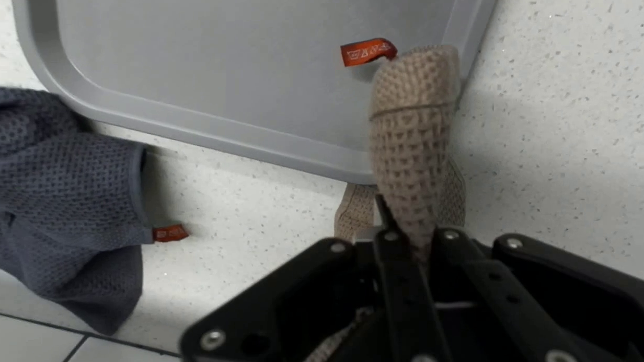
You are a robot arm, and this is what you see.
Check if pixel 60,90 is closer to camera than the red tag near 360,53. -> no
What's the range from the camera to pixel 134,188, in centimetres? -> I'd estimate 28.2 cm.
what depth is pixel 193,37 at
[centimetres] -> 26.9 cm, roughly.
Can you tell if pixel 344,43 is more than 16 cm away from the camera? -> yes
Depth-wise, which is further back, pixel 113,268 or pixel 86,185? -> Looks like pixel 113,268.
